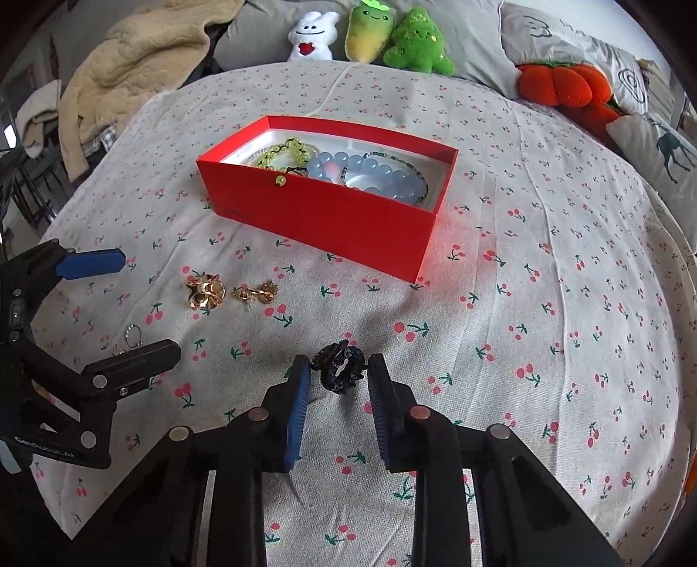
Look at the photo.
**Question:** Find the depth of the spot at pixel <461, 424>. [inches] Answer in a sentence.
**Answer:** The camera sees the spot at pixel <461, 424> at a depth of 4.6 inches.

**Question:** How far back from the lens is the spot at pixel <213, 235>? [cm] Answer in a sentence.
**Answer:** The spot at pixel <213, 235> appears at a camera distance of 19.8 centimetres.

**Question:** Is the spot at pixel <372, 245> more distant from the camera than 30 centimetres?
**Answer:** no

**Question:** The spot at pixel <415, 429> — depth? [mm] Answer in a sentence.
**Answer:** Seen from the camera, the spot at pixel <415, 429> lies at a depth of 71 millimetres.

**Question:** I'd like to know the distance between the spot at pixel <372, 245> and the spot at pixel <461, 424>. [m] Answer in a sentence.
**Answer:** The segment joining the spot at pixel <372, 245> and the spot at pixel <461, 424> has a length of 0.113 metres.

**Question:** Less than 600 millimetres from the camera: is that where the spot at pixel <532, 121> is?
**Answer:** yes

